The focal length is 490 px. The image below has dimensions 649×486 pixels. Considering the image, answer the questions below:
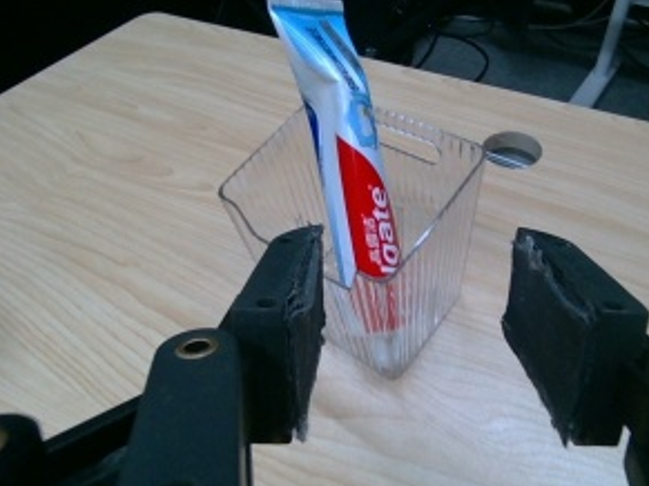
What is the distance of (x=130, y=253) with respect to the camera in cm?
38.6

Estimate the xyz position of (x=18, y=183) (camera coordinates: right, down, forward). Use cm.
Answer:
(-27.4, -5.3, 46.9)

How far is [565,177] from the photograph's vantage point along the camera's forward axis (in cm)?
36.6

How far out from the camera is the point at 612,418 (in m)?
0.073

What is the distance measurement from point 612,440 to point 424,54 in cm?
179.8

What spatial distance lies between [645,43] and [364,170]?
6.028ft

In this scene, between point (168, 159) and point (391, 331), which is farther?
point (168, 159)

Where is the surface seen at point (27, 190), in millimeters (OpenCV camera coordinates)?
(-261, -46, 459)

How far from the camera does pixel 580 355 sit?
71mm

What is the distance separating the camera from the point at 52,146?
1.652 ft

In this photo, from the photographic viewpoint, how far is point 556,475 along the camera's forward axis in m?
0.231

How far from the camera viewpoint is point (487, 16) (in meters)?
1.813

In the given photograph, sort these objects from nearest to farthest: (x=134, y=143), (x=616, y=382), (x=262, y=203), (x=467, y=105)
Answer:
(x=616, y=382) → (x=262, y=203) → (x=467, y=105) → (x=134, y=143)

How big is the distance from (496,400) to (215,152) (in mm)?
323

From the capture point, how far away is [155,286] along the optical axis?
14.17 inches

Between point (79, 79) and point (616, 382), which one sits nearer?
point (616, 382)

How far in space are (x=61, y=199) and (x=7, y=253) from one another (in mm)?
62
